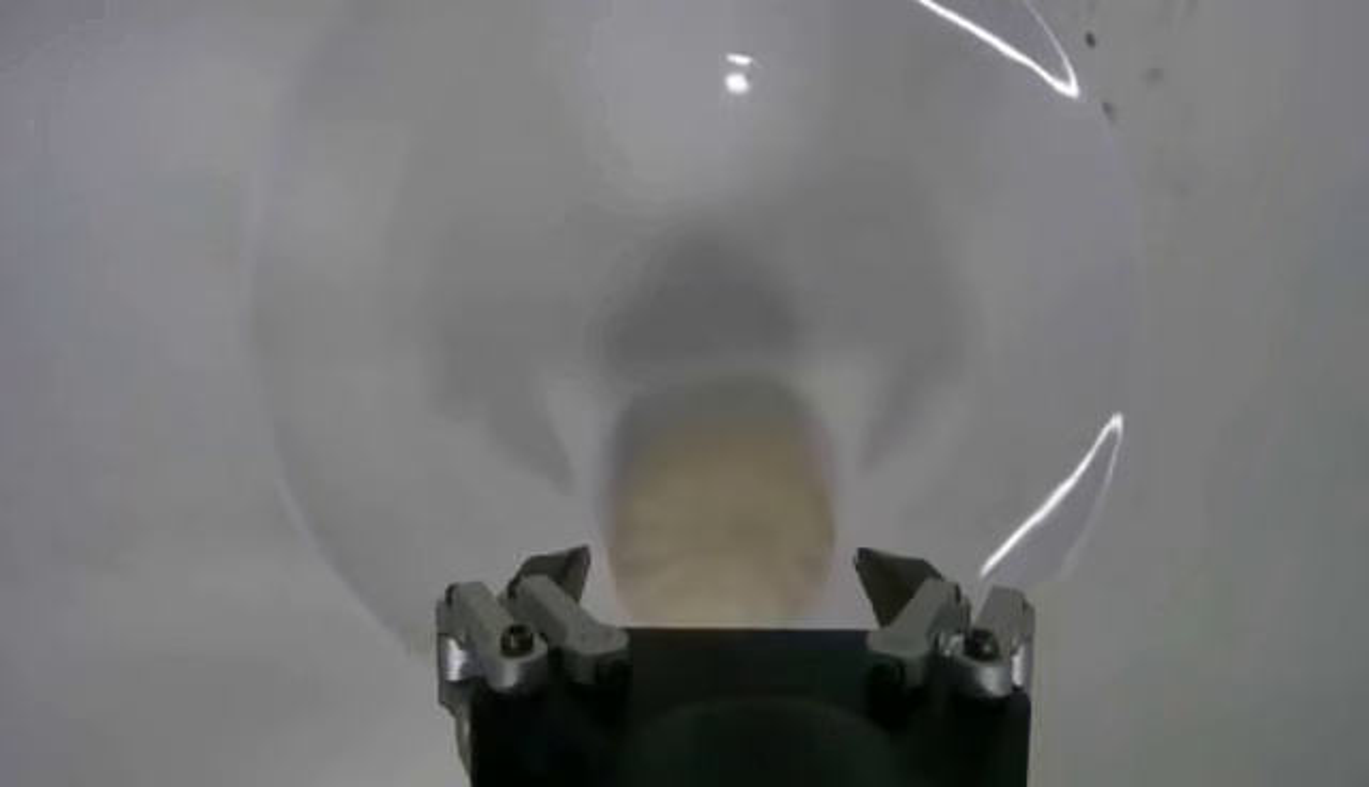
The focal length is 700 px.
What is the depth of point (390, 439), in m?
0.248
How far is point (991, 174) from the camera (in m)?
0.260
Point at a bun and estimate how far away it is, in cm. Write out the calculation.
Location: (717, 514)
Endpoints: (608, 499), (833, 499)
Size in pixels = 833 - 608 = 225 px
Physical size ≈ 8.5 cm
Distance = focal length × physical size / size in pixels = 700 × 8.5 / 225 = 26.4 cm
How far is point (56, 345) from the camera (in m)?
0.246
